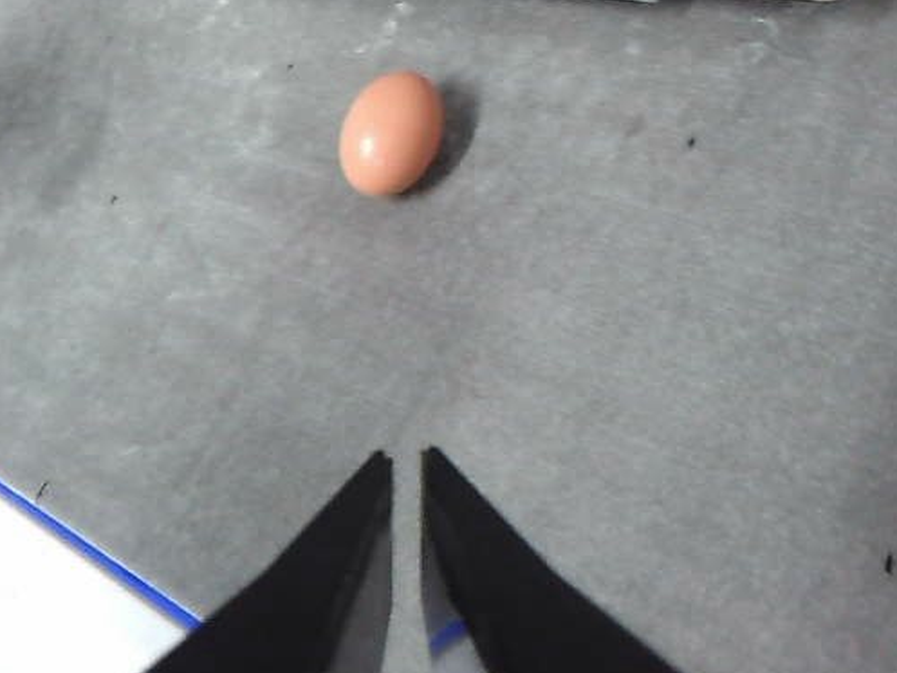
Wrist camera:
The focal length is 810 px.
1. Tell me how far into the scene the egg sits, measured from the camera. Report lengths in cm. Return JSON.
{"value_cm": 34.7}
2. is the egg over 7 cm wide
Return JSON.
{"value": false}
